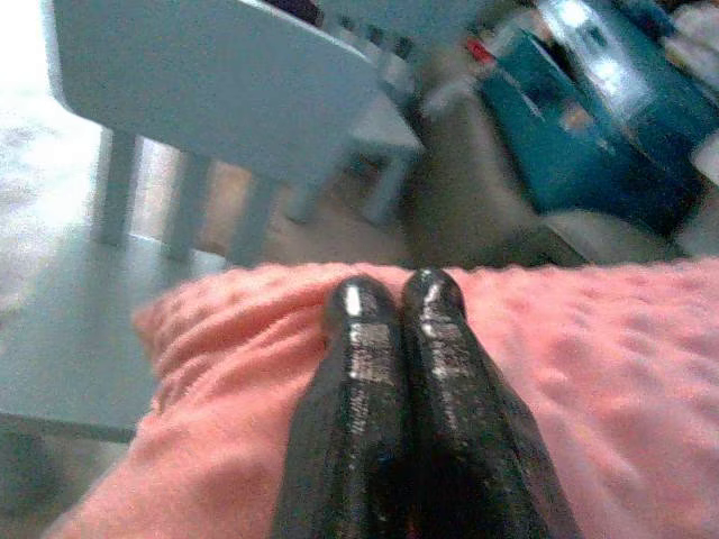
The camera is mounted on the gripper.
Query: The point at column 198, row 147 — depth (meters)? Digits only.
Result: 0.59
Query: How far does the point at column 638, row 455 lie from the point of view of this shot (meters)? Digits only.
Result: 0.10
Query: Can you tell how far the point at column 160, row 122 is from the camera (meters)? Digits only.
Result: 0.56
